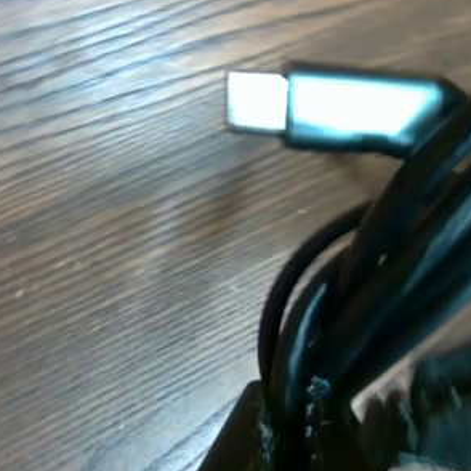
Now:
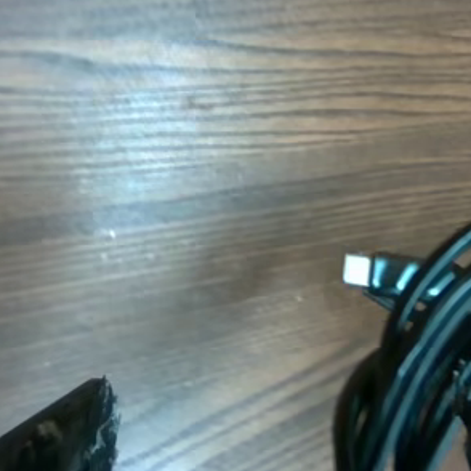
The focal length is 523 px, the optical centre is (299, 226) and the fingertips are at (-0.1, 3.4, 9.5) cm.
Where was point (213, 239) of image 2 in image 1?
[98, 250]
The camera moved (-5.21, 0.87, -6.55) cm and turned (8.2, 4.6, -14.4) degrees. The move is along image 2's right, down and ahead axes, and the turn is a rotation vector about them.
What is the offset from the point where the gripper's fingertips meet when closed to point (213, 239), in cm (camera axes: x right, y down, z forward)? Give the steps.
Match in image 1: (98, 250)
Lens distortion: small
Corrected for the turn = (98, 250) rotated by (-8.2, -4.6, 14.4) degrees = (37, 268)
Parallax in x = 37 - 213 = -176 px
Pixels from centre = 37 - 299 = -262 px
Depth = (focal length · move right - pixels from centre · move ahead) / parallax = (523 · (-5.21) - (-262) · (-6.55)) / (-176) = (-2724.83 - 1716.1) / (-176) = -4440.93 / (-176) = 25.2 cm
Right of the camera = (x - centre x) · depth / focal length = (213 - 299) · 25.2 / 523 = -4.1 cm
Down from the camera = (y - centre y) · depth / focal length = (239 - 226) · 25.2 / 523 = 0.6 cm
From the fingertips = (right, down, depth) - fingertips = (-4.1, 0.6, 25.2) - (-0.1, 3.4, 9.5) = (-4.0, -2.8, 15.7) cm
Between the fingers? no
